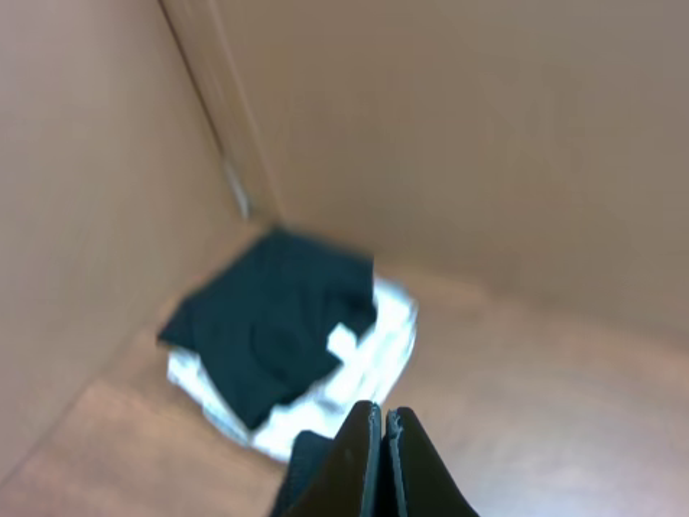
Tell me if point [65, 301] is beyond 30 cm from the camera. Yes.
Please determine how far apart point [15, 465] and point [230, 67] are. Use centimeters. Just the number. 59.6
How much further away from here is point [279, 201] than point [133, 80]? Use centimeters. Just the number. 19.8
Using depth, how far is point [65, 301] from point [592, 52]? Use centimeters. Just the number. 69.0
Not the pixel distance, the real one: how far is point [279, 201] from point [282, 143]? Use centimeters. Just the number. 14.4
